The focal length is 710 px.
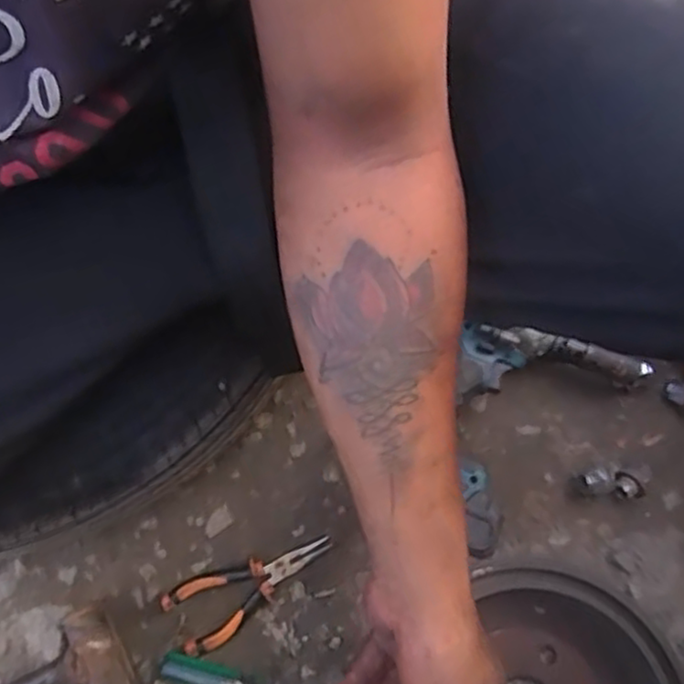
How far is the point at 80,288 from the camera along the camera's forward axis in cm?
39.1

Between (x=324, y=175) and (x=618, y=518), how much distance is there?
1.556ft

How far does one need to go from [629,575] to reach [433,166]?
0.474 meters

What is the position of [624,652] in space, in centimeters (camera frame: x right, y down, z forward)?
(22.7, 25.0, 56.9)

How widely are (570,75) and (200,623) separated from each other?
53.0cm

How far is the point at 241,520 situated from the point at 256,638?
0.102m

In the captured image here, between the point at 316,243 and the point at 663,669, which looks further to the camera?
the point at 663,669

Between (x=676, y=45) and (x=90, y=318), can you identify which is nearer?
(x=676, y=45)

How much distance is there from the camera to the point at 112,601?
62.0 cm

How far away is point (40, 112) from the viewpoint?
279 millimetres

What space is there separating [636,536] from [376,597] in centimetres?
35.0

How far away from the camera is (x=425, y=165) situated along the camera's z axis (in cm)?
30.6

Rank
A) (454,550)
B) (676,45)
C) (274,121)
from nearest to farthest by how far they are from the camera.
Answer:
(676,45), (274,121), (454,550)

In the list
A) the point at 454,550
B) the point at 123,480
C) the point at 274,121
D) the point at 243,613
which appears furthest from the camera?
the point at 243,613

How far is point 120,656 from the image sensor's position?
1.920 ft

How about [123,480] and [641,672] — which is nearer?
[123,480]

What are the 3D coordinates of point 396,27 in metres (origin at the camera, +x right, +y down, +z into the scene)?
(0.019, -0.109, 0.244)

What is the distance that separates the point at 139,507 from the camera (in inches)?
25.40

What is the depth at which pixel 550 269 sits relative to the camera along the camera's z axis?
309 mm

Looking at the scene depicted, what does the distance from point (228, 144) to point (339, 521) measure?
39.8 cm

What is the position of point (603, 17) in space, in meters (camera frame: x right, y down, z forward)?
(0.106, -0.131, 0.285)

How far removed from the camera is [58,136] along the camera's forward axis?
0.977 ft

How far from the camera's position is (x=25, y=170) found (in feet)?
0.997
